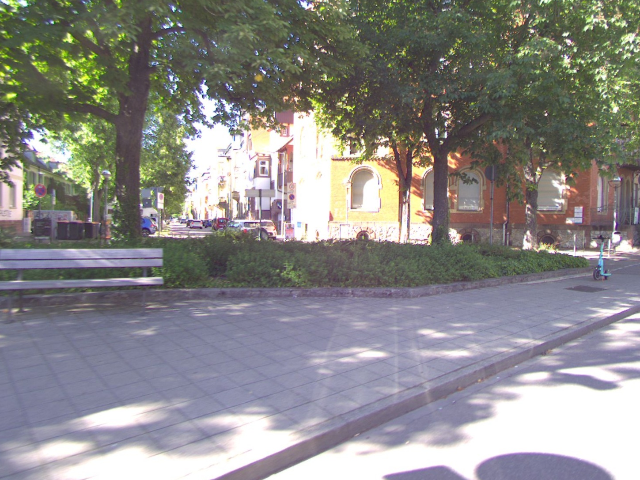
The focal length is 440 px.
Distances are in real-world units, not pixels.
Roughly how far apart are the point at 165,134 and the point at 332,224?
20.0m

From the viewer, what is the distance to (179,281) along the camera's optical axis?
727 centimetres

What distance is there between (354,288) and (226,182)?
236ft

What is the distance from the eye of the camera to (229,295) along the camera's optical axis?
7248mm

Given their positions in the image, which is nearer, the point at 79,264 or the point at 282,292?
the point at 79,264

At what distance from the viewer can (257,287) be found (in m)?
7.42

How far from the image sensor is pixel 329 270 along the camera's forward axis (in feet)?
27.0

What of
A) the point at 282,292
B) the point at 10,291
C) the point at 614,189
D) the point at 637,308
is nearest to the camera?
the point at 10,291

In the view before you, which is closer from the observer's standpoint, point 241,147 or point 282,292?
point 282,292

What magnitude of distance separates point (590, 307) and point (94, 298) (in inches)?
321

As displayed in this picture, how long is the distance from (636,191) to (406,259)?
3059cm

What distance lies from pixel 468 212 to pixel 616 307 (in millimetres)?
19718

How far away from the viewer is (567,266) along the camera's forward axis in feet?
42.5

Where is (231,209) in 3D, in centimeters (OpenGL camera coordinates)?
(-1542, 521, -7656)

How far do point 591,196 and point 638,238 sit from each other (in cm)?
322

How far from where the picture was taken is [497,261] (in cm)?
1114

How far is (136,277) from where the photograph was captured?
6.84 meters

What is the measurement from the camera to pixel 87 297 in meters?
6.53

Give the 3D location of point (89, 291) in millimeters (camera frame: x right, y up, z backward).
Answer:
(-3455, -736, -6638)

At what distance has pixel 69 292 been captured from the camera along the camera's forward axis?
647 cm

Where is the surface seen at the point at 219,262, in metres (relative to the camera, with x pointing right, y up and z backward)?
(-2.14, -0.47, -9.43)

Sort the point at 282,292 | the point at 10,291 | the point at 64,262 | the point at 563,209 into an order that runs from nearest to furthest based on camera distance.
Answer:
the point at 10,291 → the point at 64,262 → the point at 282,292 → the point at 563,209

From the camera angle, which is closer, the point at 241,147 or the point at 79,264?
the point at 79,264
